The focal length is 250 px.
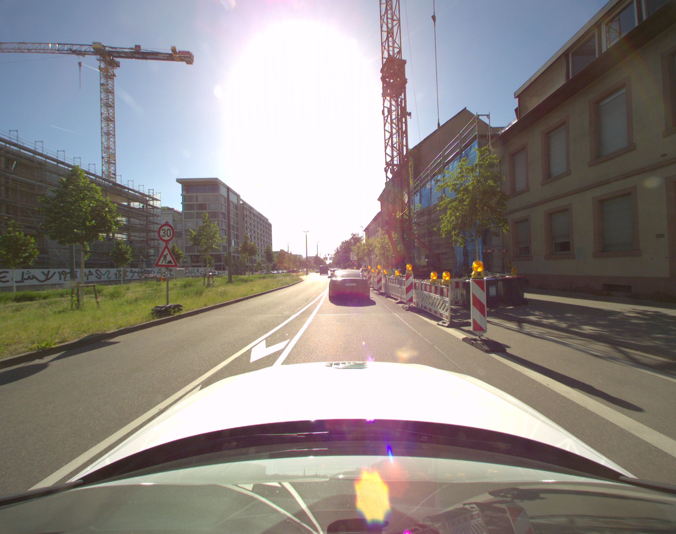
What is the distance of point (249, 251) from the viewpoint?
98.1 feet

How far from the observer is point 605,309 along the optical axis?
24.2 ft

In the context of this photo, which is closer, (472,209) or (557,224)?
(472,209)

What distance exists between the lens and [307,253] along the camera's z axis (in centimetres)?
7318

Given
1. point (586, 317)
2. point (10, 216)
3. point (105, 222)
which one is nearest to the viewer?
point (586, 317)

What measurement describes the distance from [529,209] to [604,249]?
410 centimetres

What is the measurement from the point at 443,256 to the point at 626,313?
8.61 m

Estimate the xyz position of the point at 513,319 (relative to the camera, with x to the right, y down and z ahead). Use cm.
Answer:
(498, 154, 737)

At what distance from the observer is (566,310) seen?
25.0 ft

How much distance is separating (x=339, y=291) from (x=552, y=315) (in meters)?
7.31

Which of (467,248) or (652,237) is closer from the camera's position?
(652,237)

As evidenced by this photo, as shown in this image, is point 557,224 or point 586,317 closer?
point 586,317

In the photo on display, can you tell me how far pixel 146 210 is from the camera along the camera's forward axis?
6247cm

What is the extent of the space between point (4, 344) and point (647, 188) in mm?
17223

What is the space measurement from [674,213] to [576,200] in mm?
3158

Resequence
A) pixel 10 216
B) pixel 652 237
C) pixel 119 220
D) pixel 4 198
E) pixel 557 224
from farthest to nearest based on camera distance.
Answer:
pixel 10 216, pixel 4 198, pixel 557 224, pixel 119 220, pixel 652 237

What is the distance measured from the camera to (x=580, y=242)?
10420mm

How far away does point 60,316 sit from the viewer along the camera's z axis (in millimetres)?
8106

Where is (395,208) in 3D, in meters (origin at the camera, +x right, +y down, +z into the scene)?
(3.11, -3.30, 14.84)

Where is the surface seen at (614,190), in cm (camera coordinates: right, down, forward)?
(981, -268, 913)

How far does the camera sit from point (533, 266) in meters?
13.0

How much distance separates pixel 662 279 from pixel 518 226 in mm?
6726

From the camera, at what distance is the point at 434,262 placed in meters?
15.0
